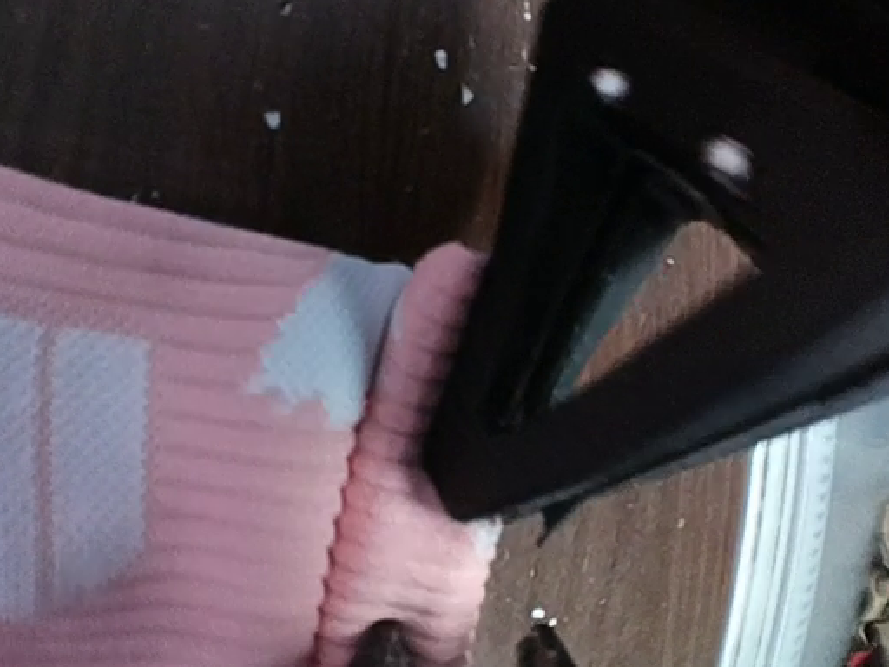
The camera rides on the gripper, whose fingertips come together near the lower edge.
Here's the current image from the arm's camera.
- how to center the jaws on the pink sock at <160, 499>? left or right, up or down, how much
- Adjust 3.8 centimetres left and 4.2 centimetres up.
